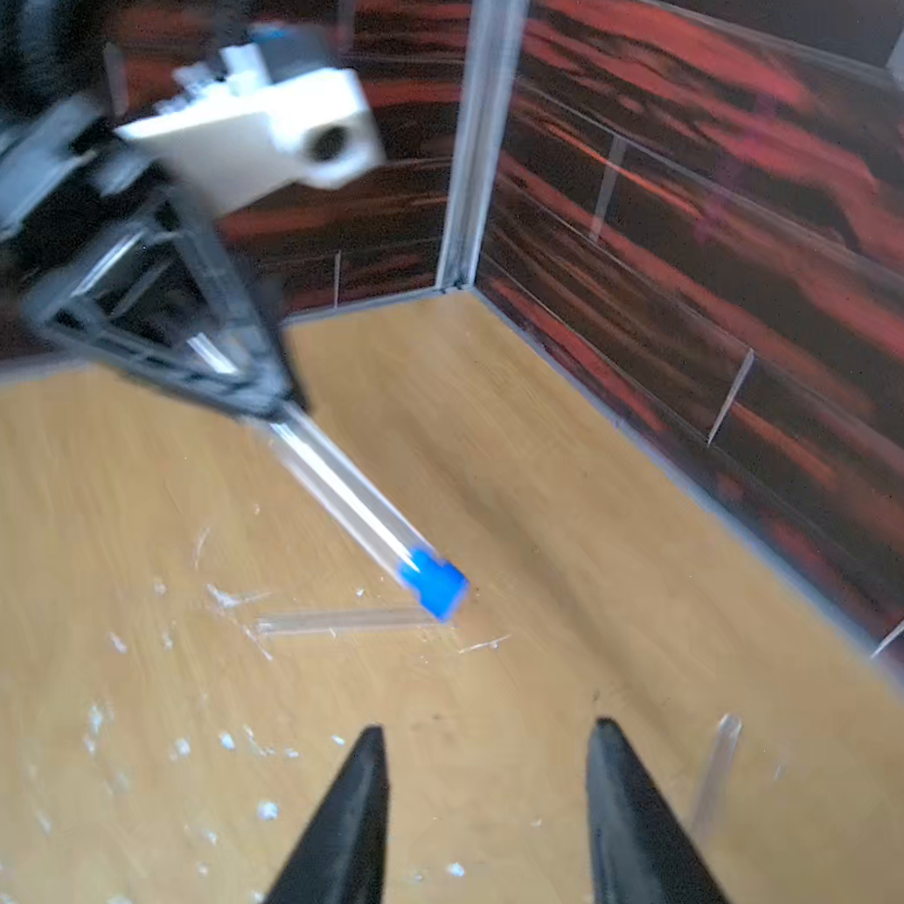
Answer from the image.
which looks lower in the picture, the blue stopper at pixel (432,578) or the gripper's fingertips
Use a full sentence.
In the picture, the gripper's fingertips appear lower than the blue stopper at pixel (432,578).

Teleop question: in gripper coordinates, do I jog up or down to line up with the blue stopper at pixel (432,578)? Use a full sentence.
In the gripper's own frame, pointing straight at the blue stopper at pixel (432,578) requires the gripper to move down.

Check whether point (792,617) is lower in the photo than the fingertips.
No.

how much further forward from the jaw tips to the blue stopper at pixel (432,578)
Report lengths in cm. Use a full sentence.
The approach-axis offset between the TCP and the blue stopper at pixel (432,578) is 8.3 cm.

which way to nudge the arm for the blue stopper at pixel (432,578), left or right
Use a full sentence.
To bring the tool in line with the blue stopper at pixel (432,578), nudge it left.

